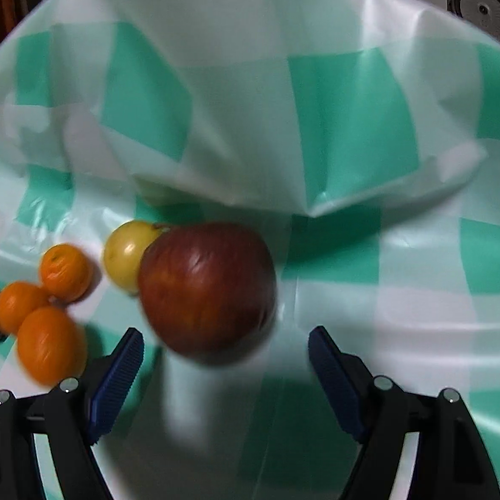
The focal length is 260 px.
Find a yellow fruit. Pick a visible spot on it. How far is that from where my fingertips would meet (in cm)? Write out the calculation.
Where the fingertips would meet: pixel (229, 335), depth ≈ 12.9 cm
Yellow fruit: pixel (127, 244), depth ≈ 13.5 cm
Forward = object depth − fingertip depth = 13.5 − 12.9 = 0.6 cm
Right of the fingertips ≈ -5.5 cm
Down from the fingertips ≈ -4.7 cm
Distance = √(forward² + right² + down²) = √(0.6² + (-5.5)² + (-4.7)²) = 7.3 cm
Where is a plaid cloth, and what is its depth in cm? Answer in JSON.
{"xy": [394, 154], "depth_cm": 8.0}
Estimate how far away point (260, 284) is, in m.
0.102
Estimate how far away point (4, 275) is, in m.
0.156
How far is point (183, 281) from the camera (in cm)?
9.3
